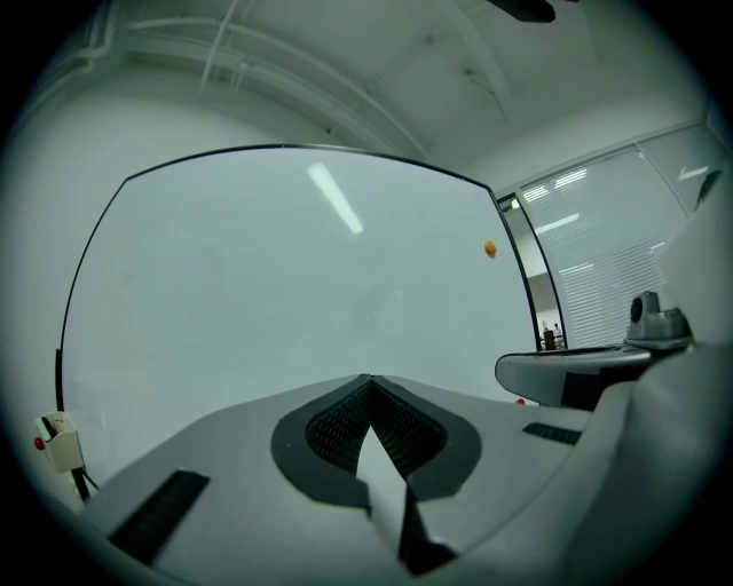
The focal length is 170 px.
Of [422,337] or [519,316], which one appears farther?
[519,316]

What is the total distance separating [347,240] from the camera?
0.830 feet

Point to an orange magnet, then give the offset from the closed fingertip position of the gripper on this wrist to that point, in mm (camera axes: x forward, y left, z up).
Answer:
(491, 247), offset (198, -245, 144)

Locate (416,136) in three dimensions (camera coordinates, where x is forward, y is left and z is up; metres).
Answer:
(1.755, -0.613, 2.020)

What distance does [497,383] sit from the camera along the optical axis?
22.3 cm

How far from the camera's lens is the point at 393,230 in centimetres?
27.6

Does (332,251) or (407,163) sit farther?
(407,163)

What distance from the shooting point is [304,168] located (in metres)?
0.291

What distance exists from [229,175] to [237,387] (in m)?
0.388

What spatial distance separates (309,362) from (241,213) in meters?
0.261

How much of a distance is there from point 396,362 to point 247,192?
14.67 inches

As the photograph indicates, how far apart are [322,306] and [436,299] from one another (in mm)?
165

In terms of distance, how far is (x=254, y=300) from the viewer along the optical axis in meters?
0.199

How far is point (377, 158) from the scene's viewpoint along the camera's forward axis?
13.51 inches

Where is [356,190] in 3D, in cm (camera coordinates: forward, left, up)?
(29.3, 2.3, 18.8)

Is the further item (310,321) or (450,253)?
(450,253)

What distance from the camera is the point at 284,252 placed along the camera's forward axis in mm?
228

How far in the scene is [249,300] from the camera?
0.198m
